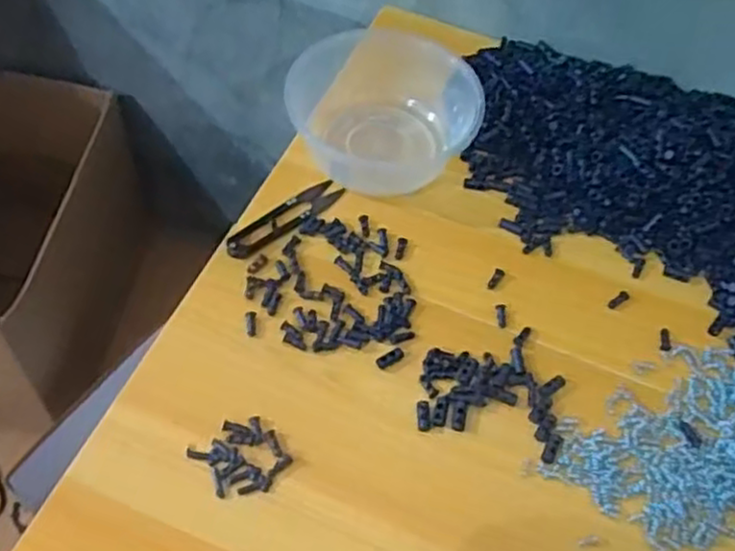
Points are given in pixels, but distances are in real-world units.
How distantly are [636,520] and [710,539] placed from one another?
0.143 ft

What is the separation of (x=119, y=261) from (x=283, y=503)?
2.301 feet

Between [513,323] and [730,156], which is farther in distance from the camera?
[730,156]

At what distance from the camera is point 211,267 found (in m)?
0.509

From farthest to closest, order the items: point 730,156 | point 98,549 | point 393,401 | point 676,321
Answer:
point 730,156 → point 676,321 → point 393,401 → point 98,549

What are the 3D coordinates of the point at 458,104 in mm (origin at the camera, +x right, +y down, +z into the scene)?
(68, -128, 549)

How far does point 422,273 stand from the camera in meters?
0.517

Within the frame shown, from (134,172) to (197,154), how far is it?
0.096 meters

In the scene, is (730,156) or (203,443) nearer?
(203,443)

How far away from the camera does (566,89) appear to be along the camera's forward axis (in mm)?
612

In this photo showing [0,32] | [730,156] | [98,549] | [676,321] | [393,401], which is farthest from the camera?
[0,32]

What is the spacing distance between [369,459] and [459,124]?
256 millimetres

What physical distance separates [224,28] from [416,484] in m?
0.562

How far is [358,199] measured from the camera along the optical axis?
55.1 cm

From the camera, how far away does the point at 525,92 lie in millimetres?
610

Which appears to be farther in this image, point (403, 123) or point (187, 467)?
point (403, 123)

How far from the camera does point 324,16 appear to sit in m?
0.729

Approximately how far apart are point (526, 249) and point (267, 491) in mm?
251

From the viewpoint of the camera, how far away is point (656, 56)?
625 mm

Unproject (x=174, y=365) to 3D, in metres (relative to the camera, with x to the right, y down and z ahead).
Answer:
(-0.122, 0.057, 0.463)

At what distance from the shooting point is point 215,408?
0.451 meters

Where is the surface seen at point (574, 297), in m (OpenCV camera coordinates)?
(0.145, 0.015, 0.515)

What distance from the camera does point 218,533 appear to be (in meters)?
0.415
